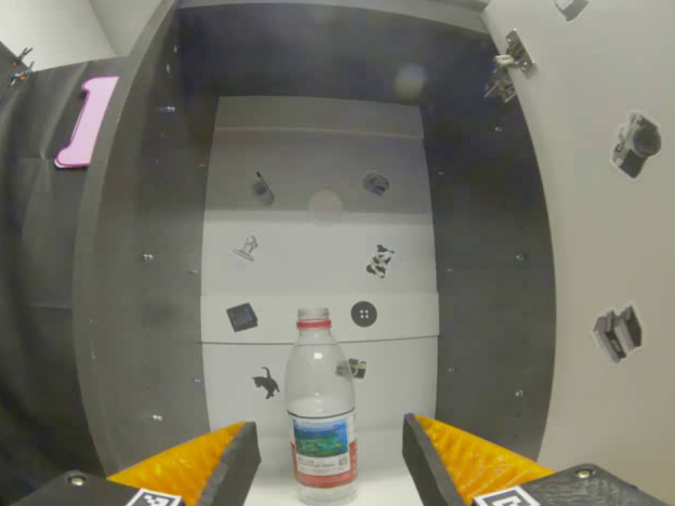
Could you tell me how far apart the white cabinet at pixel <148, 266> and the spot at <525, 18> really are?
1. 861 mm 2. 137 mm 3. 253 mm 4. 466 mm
4
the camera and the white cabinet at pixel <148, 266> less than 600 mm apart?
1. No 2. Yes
2
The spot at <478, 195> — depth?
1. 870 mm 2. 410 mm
2
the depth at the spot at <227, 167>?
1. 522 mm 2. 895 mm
1
